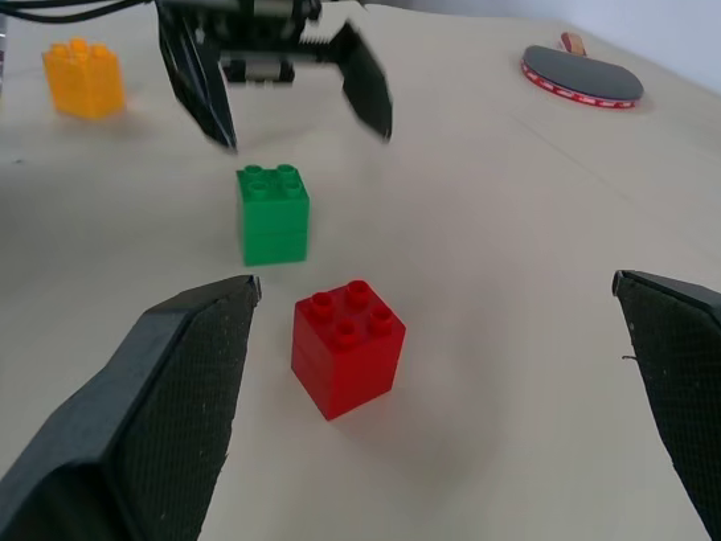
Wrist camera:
Does the green cube located at column 273, row 213 surpass 2.5 inches in width?
Answer:
no
The green cube located at column 273, row 213, length end to end? (Unit: inches) Tell me briefly.
Answer:
Approximately 1.9 inches.
